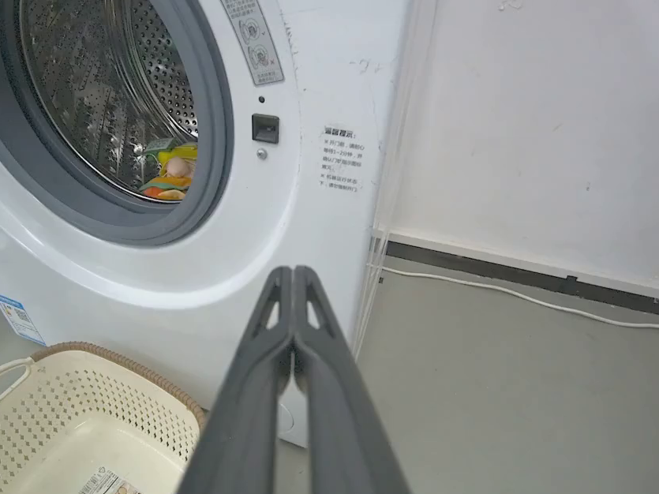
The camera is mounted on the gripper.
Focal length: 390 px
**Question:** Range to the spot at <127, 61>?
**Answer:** Looks like 557 mm.

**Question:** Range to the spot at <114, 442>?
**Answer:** Looks like 544 mm.

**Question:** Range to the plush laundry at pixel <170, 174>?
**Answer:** Looks like 561 mm.

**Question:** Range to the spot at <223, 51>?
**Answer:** Looks like 286 mm.

